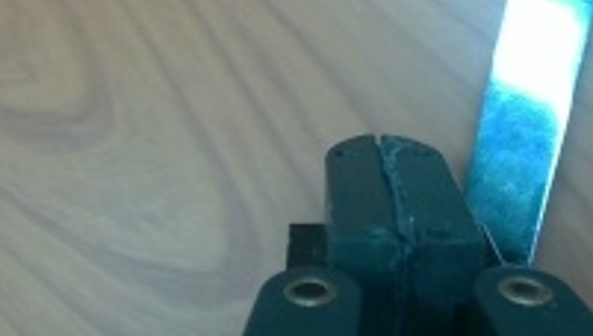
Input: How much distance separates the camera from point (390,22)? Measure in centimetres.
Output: approximately 12.2 cm
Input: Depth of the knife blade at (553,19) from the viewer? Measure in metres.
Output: approximately 0.113 m
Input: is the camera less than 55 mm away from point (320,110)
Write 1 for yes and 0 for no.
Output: 0
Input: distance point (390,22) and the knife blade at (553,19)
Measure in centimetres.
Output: approximately 3.0 cm
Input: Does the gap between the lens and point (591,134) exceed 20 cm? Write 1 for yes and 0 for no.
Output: 0
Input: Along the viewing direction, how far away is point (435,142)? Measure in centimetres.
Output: approximately 10.9 cm
